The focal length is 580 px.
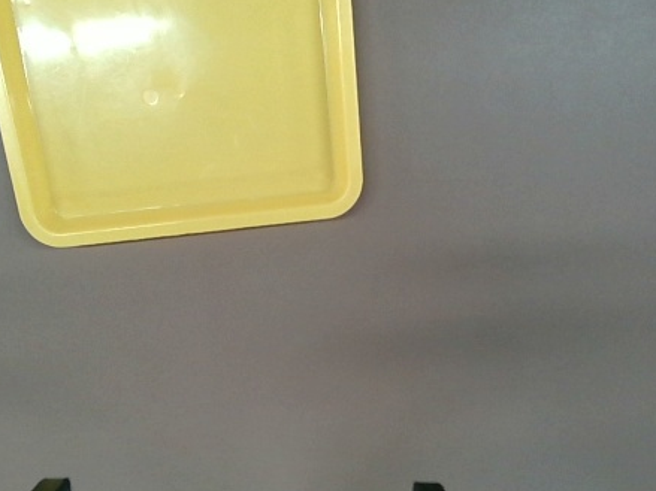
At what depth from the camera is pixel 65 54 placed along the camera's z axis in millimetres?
541

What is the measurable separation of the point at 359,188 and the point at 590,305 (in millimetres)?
296

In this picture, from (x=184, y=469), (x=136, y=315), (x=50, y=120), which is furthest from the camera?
(x=184, y=469)

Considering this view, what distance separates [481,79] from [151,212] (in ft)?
1.164

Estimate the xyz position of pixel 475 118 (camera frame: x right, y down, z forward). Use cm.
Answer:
(14.7, -12.6, 60.0)

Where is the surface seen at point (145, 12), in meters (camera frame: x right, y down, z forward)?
(-0.171, -0.218, 0.543)

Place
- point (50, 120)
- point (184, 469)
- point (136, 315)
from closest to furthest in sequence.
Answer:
point (50, 120) < point (136, 315) < point (184, 469)

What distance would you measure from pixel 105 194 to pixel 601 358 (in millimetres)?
574

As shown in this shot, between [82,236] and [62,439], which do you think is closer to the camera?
[82,236]

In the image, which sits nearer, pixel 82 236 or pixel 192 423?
pixel 82 236

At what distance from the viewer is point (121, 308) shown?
59.6 cm

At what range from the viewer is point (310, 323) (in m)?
0.624

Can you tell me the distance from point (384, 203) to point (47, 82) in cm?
35.2

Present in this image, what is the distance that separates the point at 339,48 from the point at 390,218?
0.175 m

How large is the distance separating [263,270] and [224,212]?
7.4cm

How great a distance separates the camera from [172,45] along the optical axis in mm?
552

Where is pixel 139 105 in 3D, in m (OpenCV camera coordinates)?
(-0.183, -0.136, 0.559)

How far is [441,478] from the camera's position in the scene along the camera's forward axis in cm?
68.3

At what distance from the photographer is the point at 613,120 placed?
617 mm

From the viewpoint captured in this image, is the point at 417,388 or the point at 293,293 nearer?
the point at 293,293

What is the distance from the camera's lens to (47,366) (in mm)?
599

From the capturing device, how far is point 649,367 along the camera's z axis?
68.2cm

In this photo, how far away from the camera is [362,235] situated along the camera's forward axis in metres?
0.611
